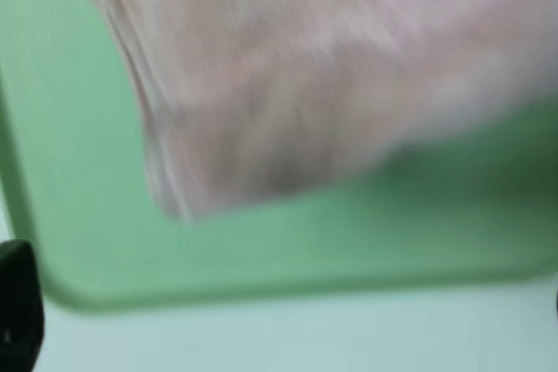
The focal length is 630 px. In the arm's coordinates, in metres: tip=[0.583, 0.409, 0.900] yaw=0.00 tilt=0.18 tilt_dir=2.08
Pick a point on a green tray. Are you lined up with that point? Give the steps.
Green tray: at (483, 206)
Spot straight below the gripper: (311, 108)
Gap right in the image ≈ 0.076 m
Gap up in the image ≈ -0.044 m
Image right, in the arm's axes = (cos(yaw), sin(yaw)) = (cos(0.00), sin(0.00)) = (1.000, 0.000)
Image up, in the arm's axes = (-sin(yaw), cos(yaw)) = (0.000, 1.000)
Move = gap right × image right + gap up × image up = 0.076 × (1.000, 0.000) + (-0.044) × (0.000, 1.000) = (0.076, -0.044) m
New position = tip + move = (0.583, 0.409) + (0.076, -0.044) = (0.659, 0.365) m
Distance to move = √(0.076² + (-0.044)²) = 0.088 m
Lined up (within 0.02 m)? 0.088 ≥ 0.02, so no
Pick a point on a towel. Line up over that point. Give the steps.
Towel: at (311, 24)
Spot straight below the gripper: (311, 108)
Gap right in the image ≈ 0.000 m
Gap up in the image ≈ 0.036 m
Image right, in the arm's axes = (cos(yaw), sin(yaw)) = (cos(0.00), sin(0.00)) = (1.000, 0.000)
Image up, in the arm's axes = (-sin(yaw), cos(yaw)) = (0.000, 1.000)
Move = gap right × image right + gap up × image up = 0.000 × (1.000, 0.000) + 0.036 × (0.000, 1.000) = (0.000, 0.036) m
New position = tip + move = (0.583, 0.409) + (0.000, 0.036) = (0.583, 0.445) m
Distance to move = √(0.000² + 0.036²) = 0.036 m
Lined up before the move (within 0.02 m)? 0.036 ≥ 0.02, so no
